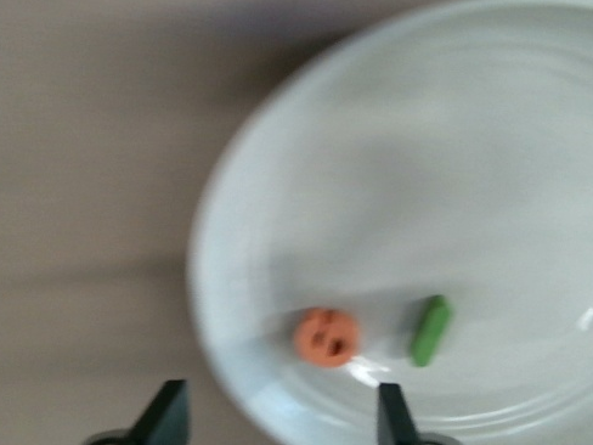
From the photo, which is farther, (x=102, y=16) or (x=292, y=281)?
(x=292, y=281)

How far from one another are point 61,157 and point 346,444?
166 millimetres

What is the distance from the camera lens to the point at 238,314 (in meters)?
0.181

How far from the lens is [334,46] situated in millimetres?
151

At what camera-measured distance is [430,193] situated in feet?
0.542

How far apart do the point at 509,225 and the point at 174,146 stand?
124 mm

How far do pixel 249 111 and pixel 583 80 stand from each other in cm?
10.7

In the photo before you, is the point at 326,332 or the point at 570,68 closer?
the point at 570,68

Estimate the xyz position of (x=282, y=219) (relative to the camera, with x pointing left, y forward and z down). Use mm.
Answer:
(5, 170, -1)

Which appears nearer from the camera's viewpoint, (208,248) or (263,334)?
(208,248)

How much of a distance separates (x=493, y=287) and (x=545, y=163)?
0.051m

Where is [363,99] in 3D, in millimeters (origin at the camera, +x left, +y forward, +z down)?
(-21, 148, -39)

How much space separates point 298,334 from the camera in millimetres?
189

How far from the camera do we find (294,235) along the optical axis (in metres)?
0.174

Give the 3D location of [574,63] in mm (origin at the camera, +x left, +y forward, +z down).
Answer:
(-84, 138, -48)

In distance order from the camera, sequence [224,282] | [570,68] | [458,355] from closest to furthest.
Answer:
[570,68]
[224,282]
[458,355]

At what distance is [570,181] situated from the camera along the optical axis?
6.28 inches

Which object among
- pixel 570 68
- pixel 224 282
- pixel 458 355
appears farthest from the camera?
pixel 458 355

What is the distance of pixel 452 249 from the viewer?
17.4cm

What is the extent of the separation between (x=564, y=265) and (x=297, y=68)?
0.123m

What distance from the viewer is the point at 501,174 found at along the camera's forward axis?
16.0 centimetres

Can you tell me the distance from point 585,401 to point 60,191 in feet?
0.750

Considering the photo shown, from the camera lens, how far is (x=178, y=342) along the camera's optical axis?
209 mm
